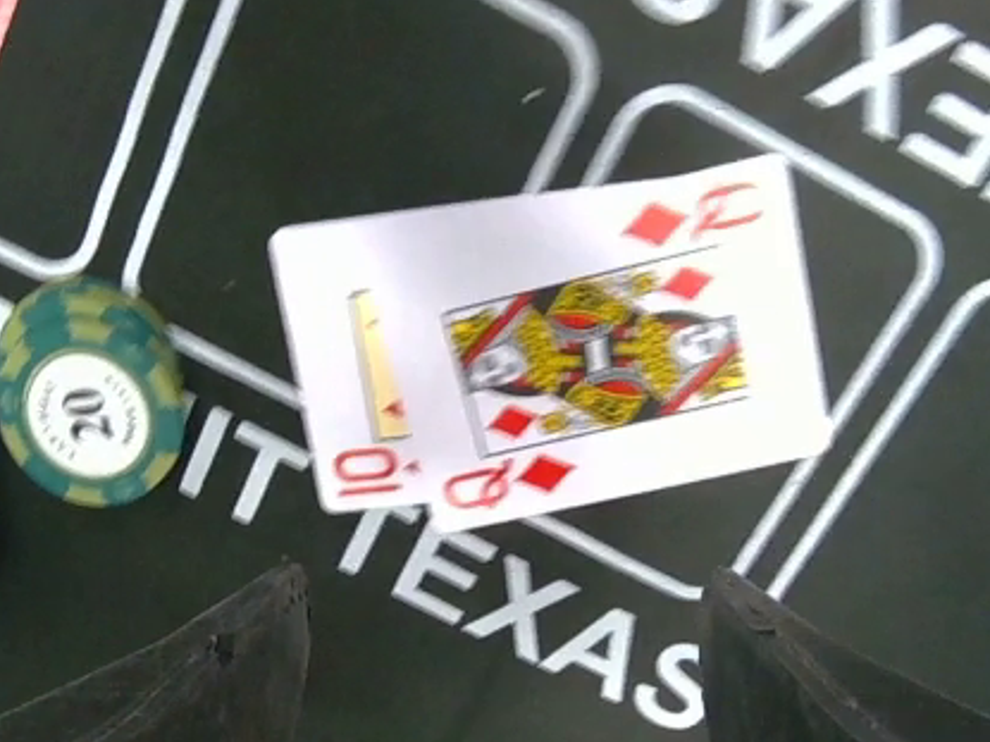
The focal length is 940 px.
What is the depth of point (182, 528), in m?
0.217
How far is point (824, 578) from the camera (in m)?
0.210
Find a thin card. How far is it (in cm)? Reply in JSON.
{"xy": [361, 444], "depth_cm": 20.7}
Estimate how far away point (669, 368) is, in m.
0.198
